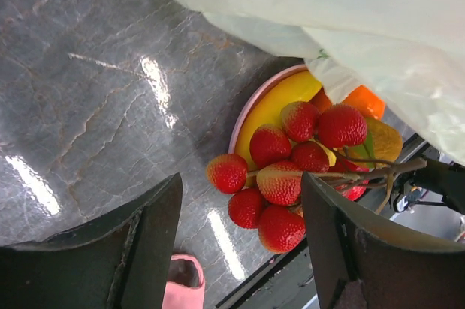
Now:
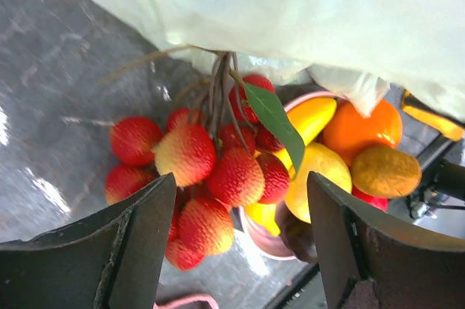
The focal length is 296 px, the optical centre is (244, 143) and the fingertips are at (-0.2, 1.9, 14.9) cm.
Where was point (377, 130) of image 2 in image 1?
[362, 104]
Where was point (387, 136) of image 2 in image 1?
[370, 109]
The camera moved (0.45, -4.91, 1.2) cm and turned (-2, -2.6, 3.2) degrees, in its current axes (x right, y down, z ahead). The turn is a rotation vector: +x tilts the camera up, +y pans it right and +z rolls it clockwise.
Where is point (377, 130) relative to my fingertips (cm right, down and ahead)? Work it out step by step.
In image 1: (362, 104)
Lens distortion: small
With the camera's turn undone = (362, 104) rotated by (2, 2.6, -3.2) degrees = (376, 85)
Parallax in y = 85 - 130 = -45 px
Pixels from centre = 85 - 143 = -58 px
Depth = (focal length * move down - pixels from centre * move ahead) / parallax = (296 * (-4.91) - (-58) * 1.2) / (-45) = (-1453.36 - (-69.6)) / (-45) = -1383.76 / (-45) = 30.8 cm
Right of the camera ~ 14.0 cm
Down from the camera ~ -1.3 cm
From the fingertips = (right, down, depth) - fingertips = (14.0, -1.3, 30.8) - (-0.2, 1.9, 14.9) = (14.2, -3.2, 15.9) cm
Between the fingers? no
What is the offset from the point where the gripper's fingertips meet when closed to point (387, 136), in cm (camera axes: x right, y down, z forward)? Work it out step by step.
In image 1: (370, 109)
Lens distortion: small
With the camera's turn undone = (370, 109) rotated by (2, 2.6, -3.2) degrees = (384, 90)
Parallax in y = 90 - 136 = -46 px
Pixels from centre = 90 - 143 = -53 px
Depth = (focal length * move down - pixels from centre * move ahead) / parallax = (296 * (-4.91) - (-53) * 1.2) / (-46) = (-1453.36 - (-63.6)) / (-46) = -1389.76 / (-46) = 30.2 cm
Right of the camera ~ 14.8 cm
Down from the camera ~ -0.8 cm
From the fingertips = (right, down, depth) - fingertips = (14.8, -0.8, 30.2) - (-0.2, 1.9, 14.9) = (15.0, -2.7, 15.3) cm
Between the fingers? no
